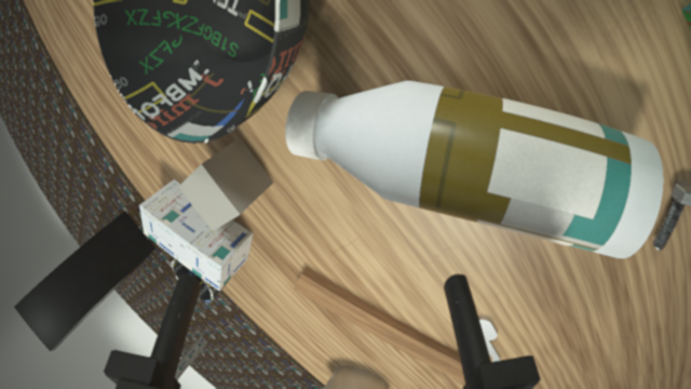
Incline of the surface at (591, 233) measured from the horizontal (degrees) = 14
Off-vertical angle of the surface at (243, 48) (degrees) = 90
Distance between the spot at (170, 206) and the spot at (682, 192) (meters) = 0.32
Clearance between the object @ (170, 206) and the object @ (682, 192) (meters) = 0.26
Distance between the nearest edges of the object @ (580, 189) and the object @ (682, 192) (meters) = 0.03
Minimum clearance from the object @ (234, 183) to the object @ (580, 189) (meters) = 0.06
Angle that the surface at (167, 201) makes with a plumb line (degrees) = 0
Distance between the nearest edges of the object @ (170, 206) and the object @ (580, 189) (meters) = 0.11
